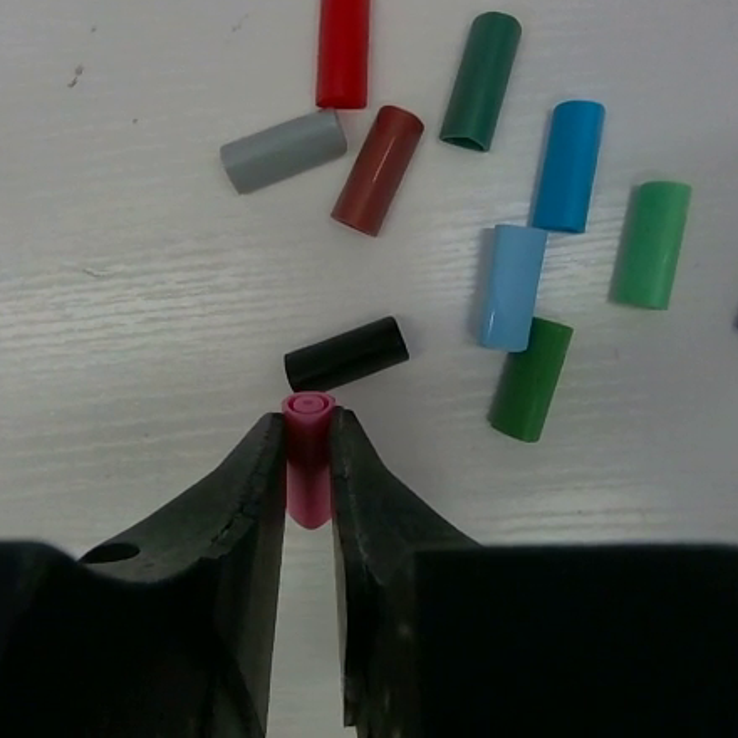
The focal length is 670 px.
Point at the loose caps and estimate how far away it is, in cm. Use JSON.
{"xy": [515, 284], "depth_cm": 16.1}
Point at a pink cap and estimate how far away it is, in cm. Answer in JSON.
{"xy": [307, 415], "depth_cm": 14.5}
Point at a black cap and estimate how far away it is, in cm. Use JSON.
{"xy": [346, 351], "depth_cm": 16.6}
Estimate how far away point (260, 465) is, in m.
0.109
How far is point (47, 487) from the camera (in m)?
0.181
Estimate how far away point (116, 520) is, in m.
0.181
